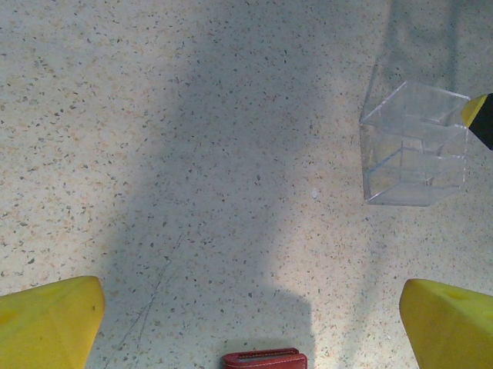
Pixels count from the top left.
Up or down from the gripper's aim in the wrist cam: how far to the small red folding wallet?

Estimate: 6.6 in down.

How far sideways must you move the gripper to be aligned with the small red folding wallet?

That's 1.0 in to the right.

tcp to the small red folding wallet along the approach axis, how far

Roughly 3.4 in ahead of the tips.

